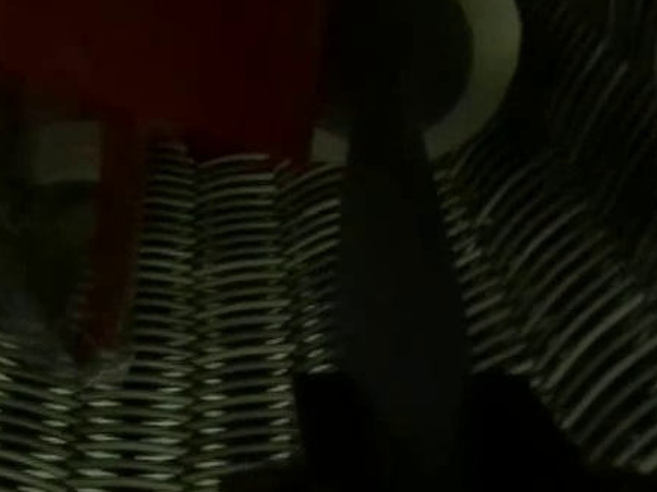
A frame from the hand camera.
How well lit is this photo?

The photo is very dark, so many details are hard to make out.

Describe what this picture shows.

A dark gripper reaches over a ribbed, woven-looking surface, with a red object at the upper left and a pale, rounded, ring-like shape near the top.

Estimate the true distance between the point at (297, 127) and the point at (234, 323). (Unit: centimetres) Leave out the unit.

13.2

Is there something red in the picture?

Yes, there is something red at the upper left.

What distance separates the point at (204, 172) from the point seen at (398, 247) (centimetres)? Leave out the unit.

17.5

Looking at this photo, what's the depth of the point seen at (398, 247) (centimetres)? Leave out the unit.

18.0

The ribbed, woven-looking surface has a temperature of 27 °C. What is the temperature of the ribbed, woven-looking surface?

Its temperature is 27 °C.

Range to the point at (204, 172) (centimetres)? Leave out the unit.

34.6

